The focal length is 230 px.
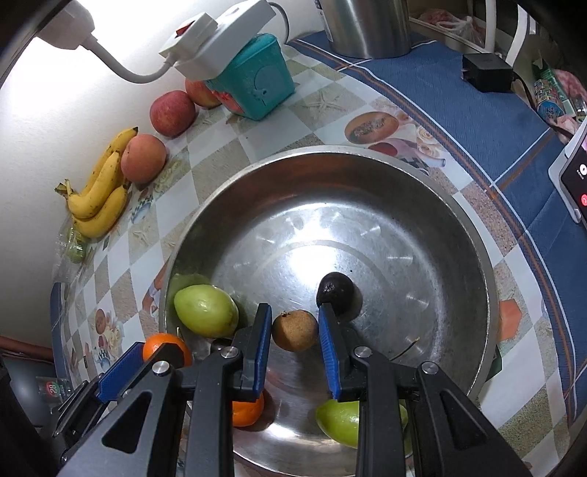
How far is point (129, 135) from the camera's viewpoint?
0.253 m

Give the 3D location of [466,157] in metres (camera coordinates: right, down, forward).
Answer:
(0.150, -0.081, 0.138)

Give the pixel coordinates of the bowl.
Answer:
[488, 294]

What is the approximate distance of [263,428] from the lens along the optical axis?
0.134 metres

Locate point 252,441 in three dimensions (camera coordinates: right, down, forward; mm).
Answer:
(-29, 141, 121)

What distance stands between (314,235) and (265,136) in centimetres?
12.7

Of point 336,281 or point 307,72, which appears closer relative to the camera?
point 336,281

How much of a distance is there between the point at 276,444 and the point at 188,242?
17.4 cm

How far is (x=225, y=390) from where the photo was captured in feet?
0.197

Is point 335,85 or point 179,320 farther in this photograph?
point 335,85

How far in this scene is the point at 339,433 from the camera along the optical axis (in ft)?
0.316

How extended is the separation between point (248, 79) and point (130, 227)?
24.9cm

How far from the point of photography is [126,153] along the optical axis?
0.768 feet

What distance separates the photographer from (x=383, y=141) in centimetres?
16.7

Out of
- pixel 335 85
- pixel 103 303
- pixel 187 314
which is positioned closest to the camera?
pixel 187 314

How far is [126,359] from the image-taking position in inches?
4.48

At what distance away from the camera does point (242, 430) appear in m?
0.130

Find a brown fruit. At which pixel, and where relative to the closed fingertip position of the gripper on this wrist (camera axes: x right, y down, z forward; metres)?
(294, 329), offset (0.000, 0.007, -0.008)

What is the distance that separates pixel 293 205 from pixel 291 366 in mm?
123
